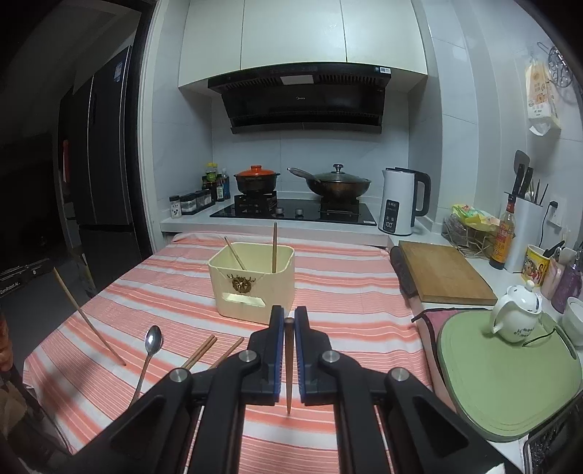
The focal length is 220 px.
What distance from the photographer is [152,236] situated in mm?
950

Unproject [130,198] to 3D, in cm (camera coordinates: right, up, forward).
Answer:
(-77.4, 26.3, 88.2)

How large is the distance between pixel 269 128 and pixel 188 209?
2.287 feet

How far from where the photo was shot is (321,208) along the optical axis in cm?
103.7

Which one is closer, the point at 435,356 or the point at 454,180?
the point at 435,356

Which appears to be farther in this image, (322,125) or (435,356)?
(322,125)

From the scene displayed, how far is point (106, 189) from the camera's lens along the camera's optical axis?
930 mm

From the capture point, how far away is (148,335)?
36.3 cm

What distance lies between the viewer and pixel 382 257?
0.711m

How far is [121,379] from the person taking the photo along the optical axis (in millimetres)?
272

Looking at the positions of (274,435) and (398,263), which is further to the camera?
(398,263)

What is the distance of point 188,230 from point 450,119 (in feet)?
4.054

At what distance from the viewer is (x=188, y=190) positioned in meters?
1.173

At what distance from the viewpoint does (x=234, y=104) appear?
1.040 metres

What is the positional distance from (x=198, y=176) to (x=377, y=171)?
1.087 metres

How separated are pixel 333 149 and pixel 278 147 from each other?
0.337m

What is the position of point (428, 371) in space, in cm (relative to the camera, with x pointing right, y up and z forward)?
(24.0, -20.4, 28.6)
